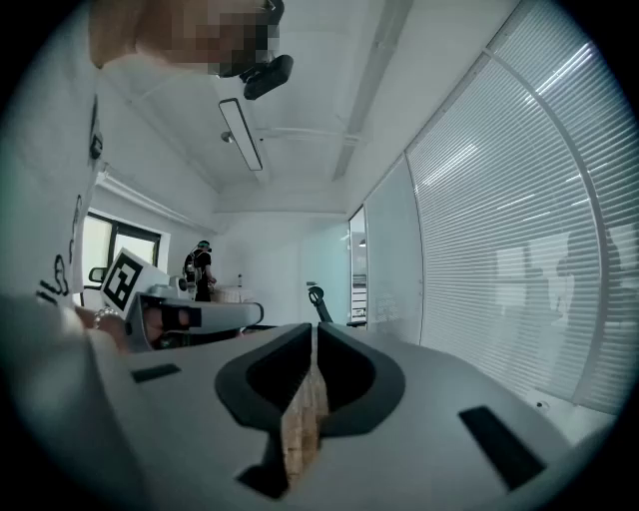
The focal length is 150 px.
(1) What is the depth value of point x=318, y=254, in centimetres? Round it. Don't use digits.
Solution: three hundred fourteen centimetres
(2) Check if point x=263, y=130 is closer to camera than point x=278, y=246.
Solution: yes
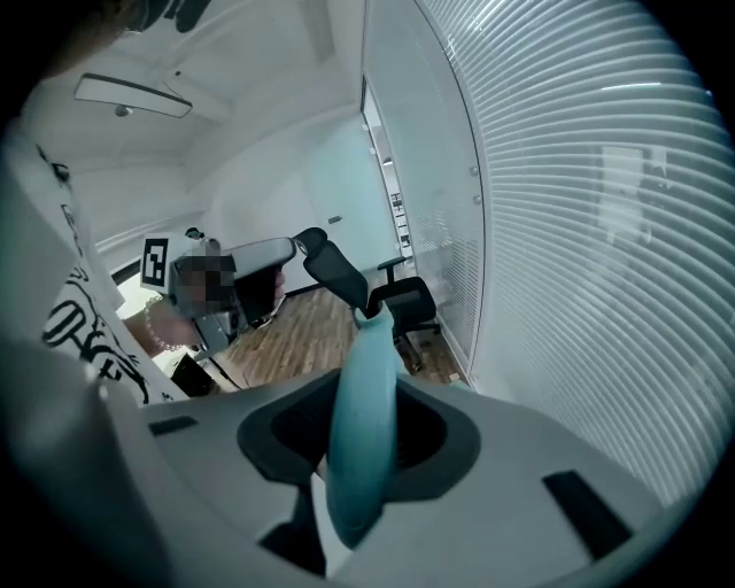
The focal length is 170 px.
(3) What is the depth value of point x=226, y=223, in centimetres? Round it. Don't use digits.
Solution: two hundred thirty-two centimetres
(4) Check if point x=277, y=196 is closer to camera than point x=404, y=242.
Solution: yes
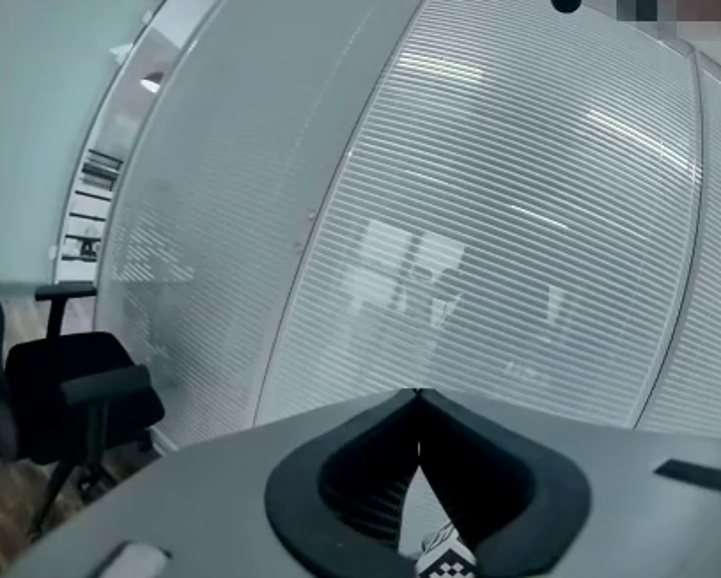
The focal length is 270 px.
(5) What is the depth value of point x=573, y=314, in centimetres? Round it. Don't use digits.
Solution: fifty-six centimetres
(6) Check if point x=443, y=266 is closer to camera than point x=302, y=87.
Solution: yes
